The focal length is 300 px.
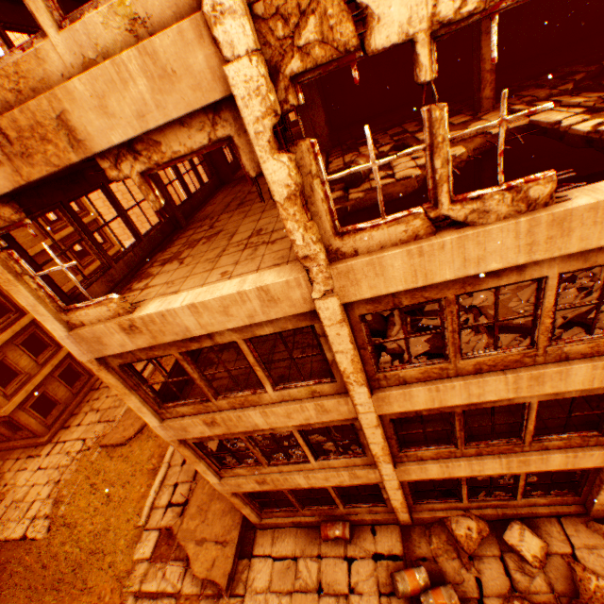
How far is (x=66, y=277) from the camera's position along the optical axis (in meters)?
22.7

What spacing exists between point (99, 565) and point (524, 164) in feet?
76.1

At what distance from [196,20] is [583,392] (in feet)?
26.8

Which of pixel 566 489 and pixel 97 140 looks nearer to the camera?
pixel 97 140

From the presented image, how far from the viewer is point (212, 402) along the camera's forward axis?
6.75 meters

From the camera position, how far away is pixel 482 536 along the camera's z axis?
27.7ft

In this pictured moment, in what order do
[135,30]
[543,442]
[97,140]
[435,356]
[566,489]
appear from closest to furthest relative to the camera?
[135,30] < [97,140] < [435,356] < [543,442] < [566,489]

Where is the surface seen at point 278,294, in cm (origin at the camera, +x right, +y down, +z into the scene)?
(-36, -11, 472)

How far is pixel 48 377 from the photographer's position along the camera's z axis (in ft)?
65.6

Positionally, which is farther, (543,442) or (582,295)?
(543,442)

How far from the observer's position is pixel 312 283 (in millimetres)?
4531

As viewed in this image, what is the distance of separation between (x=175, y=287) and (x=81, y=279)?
74.7 feet

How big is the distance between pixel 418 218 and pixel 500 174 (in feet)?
3.39

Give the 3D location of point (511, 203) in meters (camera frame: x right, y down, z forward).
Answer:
(2.61, -1.23, 3.75)

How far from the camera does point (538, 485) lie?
29.0 ft

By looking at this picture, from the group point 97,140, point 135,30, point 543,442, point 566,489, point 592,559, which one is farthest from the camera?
point 566,489

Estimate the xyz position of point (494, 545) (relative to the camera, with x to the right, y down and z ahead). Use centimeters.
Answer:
(535, 679, 841)

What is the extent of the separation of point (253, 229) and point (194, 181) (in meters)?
47.4

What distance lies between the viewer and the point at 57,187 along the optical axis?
6020 millimetres

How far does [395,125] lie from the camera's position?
11.9 m

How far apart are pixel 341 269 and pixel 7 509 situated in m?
22.7

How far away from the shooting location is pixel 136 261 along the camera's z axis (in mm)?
7605

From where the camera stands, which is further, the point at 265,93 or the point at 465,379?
the point at 465,379
